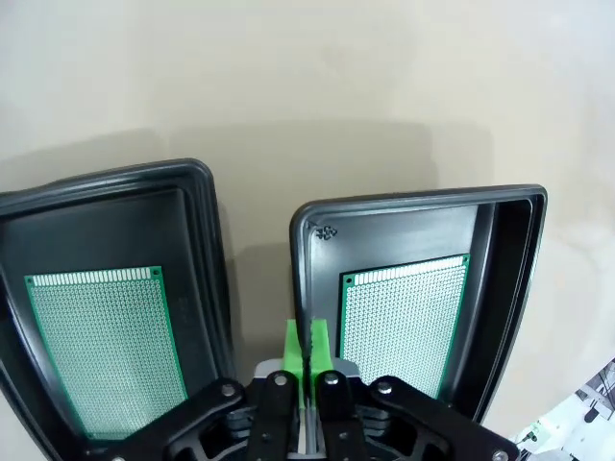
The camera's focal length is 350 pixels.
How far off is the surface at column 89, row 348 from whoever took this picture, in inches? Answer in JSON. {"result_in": 6}
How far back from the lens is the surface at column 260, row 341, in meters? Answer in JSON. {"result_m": 0.19}
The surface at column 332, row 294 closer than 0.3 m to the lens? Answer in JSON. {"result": true}
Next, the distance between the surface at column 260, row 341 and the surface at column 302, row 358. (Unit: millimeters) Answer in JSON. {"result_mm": 65}
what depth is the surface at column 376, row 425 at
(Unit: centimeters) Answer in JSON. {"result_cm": 10}
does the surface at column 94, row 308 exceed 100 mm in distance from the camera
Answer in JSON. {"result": true}
